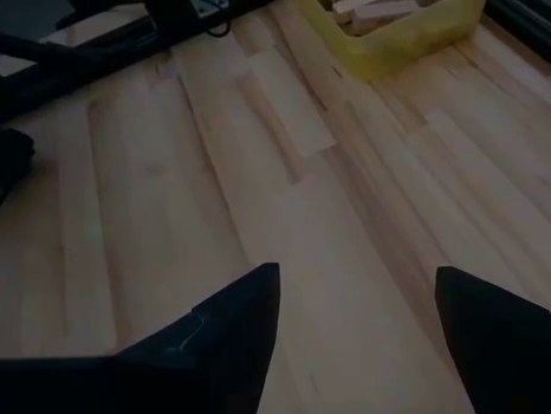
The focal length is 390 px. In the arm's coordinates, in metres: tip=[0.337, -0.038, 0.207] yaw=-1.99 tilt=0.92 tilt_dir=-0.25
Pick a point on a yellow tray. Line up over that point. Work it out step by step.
Yellow tray: pixel (374, 55)
Going straight down, the gripper lands at: (400, 381)
Offset right in the picture ≈ 0.004 m
Offset up in the picture ≈ 0.330 m
Picture right, in the arm's axes = (cos(yaw), sin(yaw)) = (cos(-1.99), sin(-1.99)) = (-0.407, -0.913)
Picture up, in the arm's axes = (-sin(yaw), cos(yaw)) = (0.913, -0.407)
Move = offset right * picture right + offset up * picture up = 0.004 * (-0.407, -0.913) + 0.330 * (0.913, -0.407) = (0.300, -0.138) m
Target = tip + move = (0.337, -0.038) + (0.300, -0.138) = (0.637, -0.176) m
Length of the move = sqrt(0.300^2 + (-0.138)^2) = 0.330 m
Lined up to begin with (within 0.02 m)? 0.330 >= 0.02, so no
